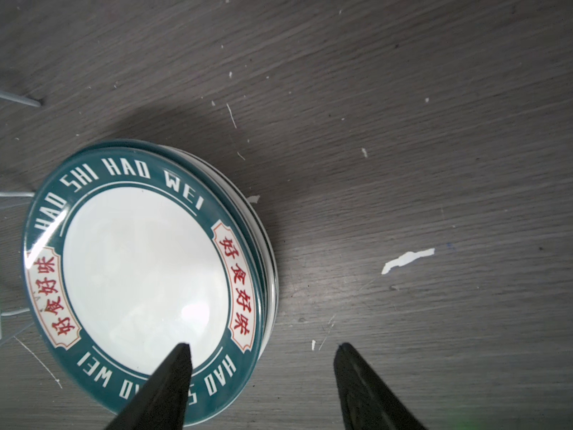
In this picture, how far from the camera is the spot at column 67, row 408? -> approx. 245 mm
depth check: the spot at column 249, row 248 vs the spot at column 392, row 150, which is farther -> the spot at column 392, row 150
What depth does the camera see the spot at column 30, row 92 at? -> approx. 185 mm
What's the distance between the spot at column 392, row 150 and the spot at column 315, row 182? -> approx. 50 mm
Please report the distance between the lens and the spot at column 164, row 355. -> approx. 163 mm
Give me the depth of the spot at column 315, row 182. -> approx. 164 mm
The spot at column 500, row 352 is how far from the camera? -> approx. 166 mm
